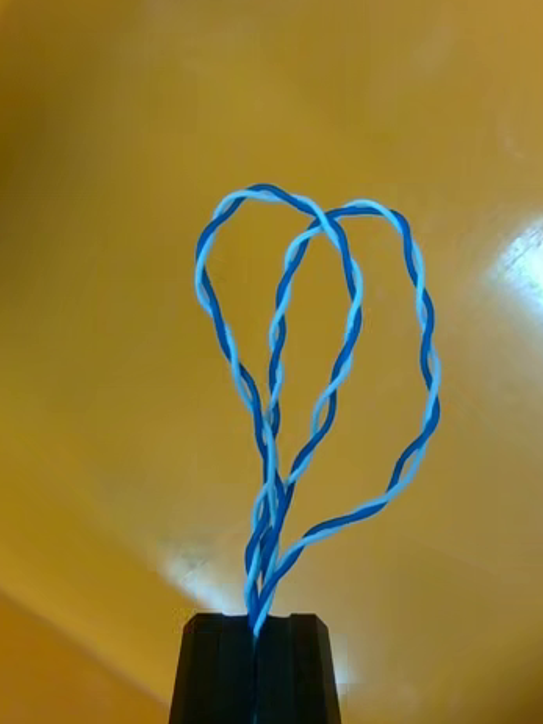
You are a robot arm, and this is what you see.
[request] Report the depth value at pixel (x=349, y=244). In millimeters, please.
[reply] Around 175 mm.
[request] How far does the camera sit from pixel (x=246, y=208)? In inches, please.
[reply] 6.8 in from the camera.
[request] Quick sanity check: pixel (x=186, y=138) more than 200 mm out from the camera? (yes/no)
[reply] No
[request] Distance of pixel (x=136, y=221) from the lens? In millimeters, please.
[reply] About 174 mm from the camera.
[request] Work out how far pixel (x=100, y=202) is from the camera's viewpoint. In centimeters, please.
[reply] 17.2 cm from the camera.
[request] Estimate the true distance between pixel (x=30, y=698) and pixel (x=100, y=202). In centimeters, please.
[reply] They're about 16.6 cm apart.
